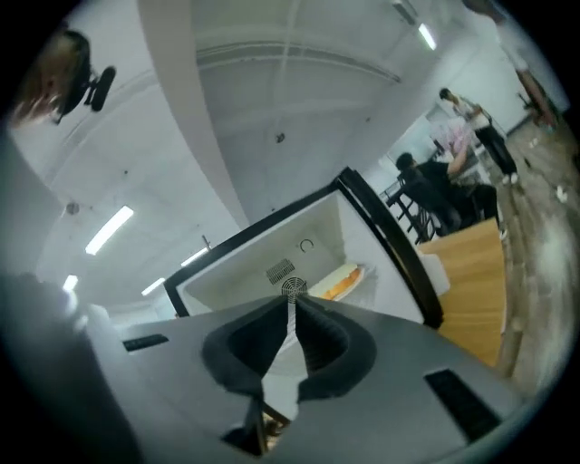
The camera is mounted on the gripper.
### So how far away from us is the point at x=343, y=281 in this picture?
0.3 meters

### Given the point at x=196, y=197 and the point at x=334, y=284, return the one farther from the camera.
the point at x=196, y=197

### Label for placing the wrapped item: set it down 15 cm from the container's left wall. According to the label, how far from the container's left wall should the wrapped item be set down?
15 cm

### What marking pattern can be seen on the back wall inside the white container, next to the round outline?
A grid of small slots or holes

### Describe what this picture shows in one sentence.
A fisheye view from a gripper facing an open white box with a black edge and a packaged item inside, in a room with people in the background.

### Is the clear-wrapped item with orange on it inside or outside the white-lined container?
Inside

